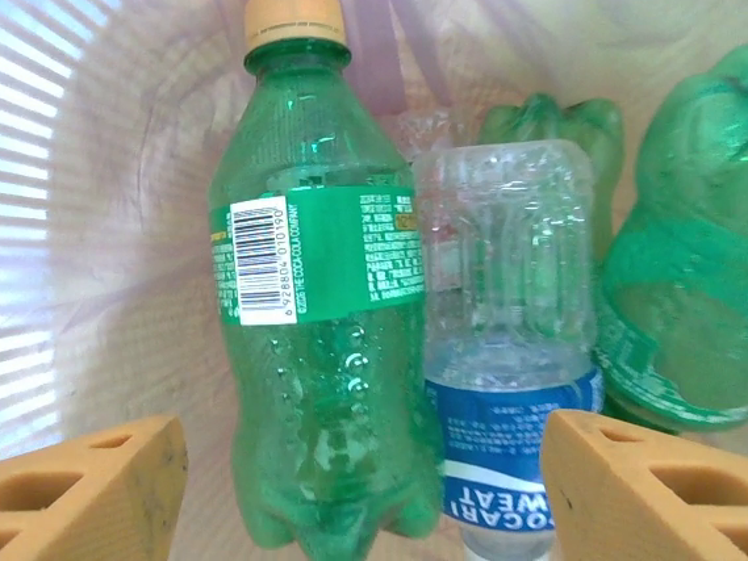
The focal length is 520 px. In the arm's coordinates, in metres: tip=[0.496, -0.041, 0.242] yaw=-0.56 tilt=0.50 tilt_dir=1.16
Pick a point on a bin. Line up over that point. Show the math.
Bin: at (17, 193)
Where the gripper would land: (375, 390)
Offset right in the picture: about -0.089 m
Offset up in the picture: about 0.052 m
Picture right, in the arm's axes = (cos(yaw), sin(yaw)) = (cos(-0.56), sin(-0.56)) = (0.847, -0.531)
Picture up, in the arm's axes = (-sin(yaw), cos(yaw)) = (0.531, 0.847)
Move = offset right * picture right + offset up * picture up = -0.089 * (0.847, -0.531) + 0.052 * (0.531, 0.847) = (-0.048, 0.091) m
New position = tip + move = (0.496, -0.041) + (-0.048, 0.091) = (0.448, 0.050) m
Distance to move = sqrt((-0.048)^2 + 0.091^2) = 0.103 m
Lined up to begin with (within 0.02 m)? 0.103 >= 0.02, so no
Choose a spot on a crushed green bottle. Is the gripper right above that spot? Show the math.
Crushed green bottle: at (701, 285)
Where the gripper would land: (375, 390)
Offset right in the picture: about 0.089 m
Offset up in the picture: about 0.025 m
Picture right, in the arm's axes = (cos(yaw), sin(yaw)) = (cos(-0.56), sin(-0.56)) = (0.847, -0.531)
Picture up, in the arm's axes = (-sin(yaw), cos(yaw)) = (0.531, 0.847)
Move = offset right * picture right + offset up * picture up = 0.089 * (0.847, -0.531) + 0.025 * (0.531, 0.847) = (0.089, -0.026) m
New position = tip + move = (0.496, -0.041) + (0.089, -0.026) = (0.585, -0.067) m
Distance to move = sqrt(0.089^2 + (-0.026)^2) = 0.093 m
Lined up (within 0.02 m)? 0.093 >= 0.02, so no
